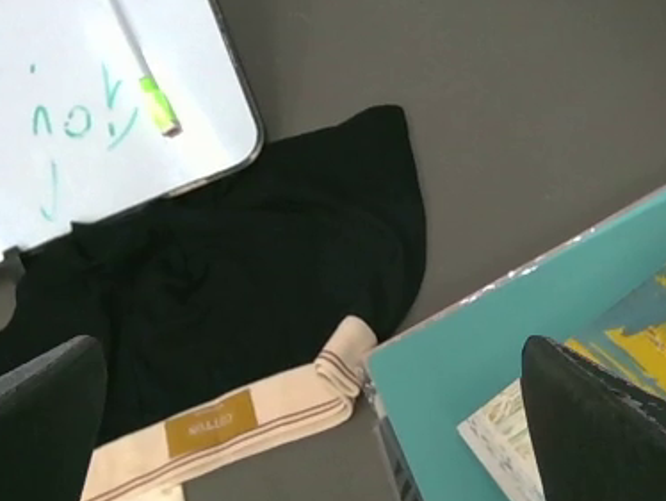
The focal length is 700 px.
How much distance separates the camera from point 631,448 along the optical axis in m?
0.097

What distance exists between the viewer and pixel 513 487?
28.0 cm

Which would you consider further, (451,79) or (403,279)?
(451,79)

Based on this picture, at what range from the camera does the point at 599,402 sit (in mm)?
108

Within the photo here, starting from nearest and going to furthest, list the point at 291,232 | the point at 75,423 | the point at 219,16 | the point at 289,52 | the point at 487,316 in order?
the point at 75,423, the point at 487,316, the point at 291,232, the point at 219,16, the point at 289,52

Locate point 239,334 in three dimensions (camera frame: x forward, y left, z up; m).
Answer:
(0.423, 0.057, -0.051)

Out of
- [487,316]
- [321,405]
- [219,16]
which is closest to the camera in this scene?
[487,316]

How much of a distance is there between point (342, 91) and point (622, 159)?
0.195 metres

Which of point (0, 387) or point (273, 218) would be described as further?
point (273, 218)

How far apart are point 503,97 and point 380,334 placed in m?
0.173

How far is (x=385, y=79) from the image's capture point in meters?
0.479

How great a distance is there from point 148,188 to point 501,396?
0.290 m

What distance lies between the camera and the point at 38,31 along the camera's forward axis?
492 mm

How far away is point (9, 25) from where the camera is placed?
0.495 meters

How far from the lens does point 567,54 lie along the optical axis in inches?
17.04

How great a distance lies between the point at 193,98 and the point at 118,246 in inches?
4.46

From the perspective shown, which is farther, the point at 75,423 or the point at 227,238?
the point at 227,238

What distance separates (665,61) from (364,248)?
0.206 m

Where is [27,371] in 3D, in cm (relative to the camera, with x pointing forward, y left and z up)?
(11.6, 5.1, -2.0)

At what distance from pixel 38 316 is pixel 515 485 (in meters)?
0.354

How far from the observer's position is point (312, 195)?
0.446 meters

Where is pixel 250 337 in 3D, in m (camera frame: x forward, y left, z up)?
(0.420, 0.050, -0.052)

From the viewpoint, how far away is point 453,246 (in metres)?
0.399
